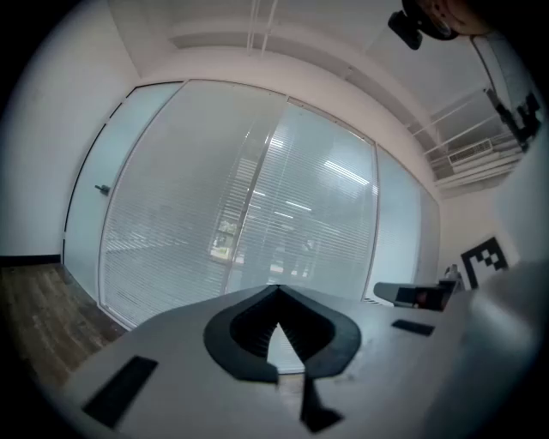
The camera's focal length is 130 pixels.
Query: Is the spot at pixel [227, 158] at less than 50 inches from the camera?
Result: yes
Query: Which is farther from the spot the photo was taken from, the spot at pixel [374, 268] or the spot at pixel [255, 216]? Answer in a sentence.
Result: It would be the spot at pixel [374, 268].
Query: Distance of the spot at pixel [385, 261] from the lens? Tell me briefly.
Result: Approximately 39.5 inches.
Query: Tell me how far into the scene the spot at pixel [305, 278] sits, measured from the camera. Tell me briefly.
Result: 32.7 inches from the camera.
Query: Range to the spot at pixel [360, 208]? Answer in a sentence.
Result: I'd estimate 38.5 inches.
